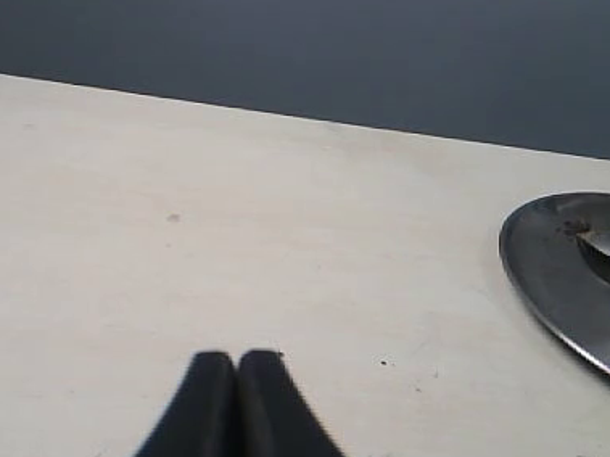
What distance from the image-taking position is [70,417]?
14.23 inches

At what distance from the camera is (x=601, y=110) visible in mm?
1108

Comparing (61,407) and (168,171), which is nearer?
(61,407)

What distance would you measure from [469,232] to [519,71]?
1.832 ft

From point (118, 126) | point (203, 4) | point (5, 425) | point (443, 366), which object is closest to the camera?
point (5, 425)

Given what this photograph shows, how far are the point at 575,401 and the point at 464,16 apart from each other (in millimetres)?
694

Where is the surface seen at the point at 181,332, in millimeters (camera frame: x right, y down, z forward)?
(-67, 57, 428)

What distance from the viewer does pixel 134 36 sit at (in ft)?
3.370

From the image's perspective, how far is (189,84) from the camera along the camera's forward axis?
107.3cm

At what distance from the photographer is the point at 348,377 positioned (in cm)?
42.7

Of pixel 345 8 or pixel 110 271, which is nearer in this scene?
pixel 110 271

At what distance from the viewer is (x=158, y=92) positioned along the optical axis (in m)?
1.076

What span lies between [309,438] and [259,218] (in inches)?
18.17

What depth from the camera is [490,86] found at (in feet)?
3.568

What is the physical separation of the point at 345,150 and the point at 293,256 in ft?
0.592

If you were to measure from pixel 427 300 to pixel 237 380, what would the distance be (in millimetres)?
408

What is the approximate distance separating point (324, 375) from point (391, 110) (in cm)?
72.9

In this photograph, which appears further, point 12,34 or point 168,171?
point 12,34

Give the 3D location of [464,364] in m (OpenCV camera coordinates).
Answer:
(0.087, 0.075, 0.455)

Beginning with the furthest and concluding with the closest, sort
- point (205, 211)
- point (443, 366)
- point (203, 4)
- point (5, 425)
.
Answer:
point (203, 4) → point (205, 211) → point (443, 366) → point (5, 425)

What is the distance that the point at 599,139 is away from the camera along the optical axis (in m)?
1.126

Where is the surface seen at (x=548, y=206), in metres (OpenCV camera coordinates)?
(0.178, -0.017, 0.610)

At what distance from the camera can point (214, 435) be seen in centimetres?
9.4
